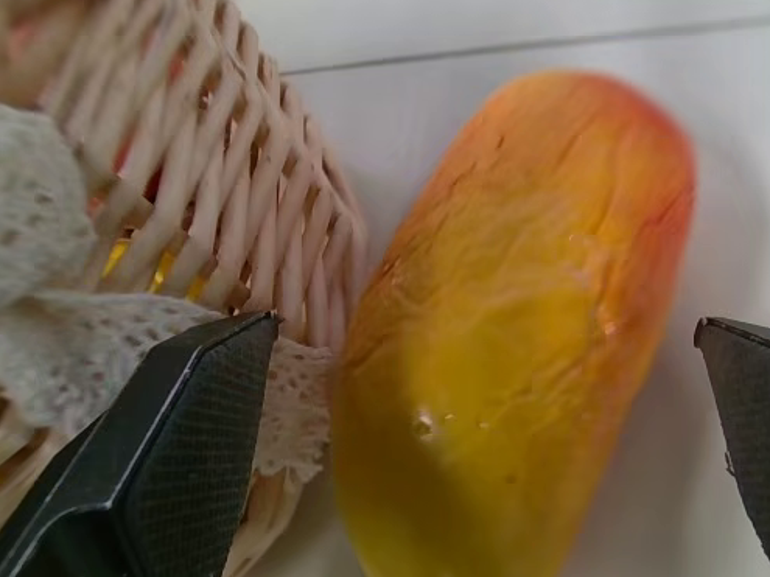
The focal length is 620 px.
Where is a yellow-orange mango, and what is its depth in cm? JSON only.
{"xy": [517, 356], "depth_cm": 9.1}
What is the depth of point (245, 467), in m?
0.09
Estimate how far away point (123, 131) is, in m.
0.09
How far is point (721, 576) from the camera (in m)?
0.10
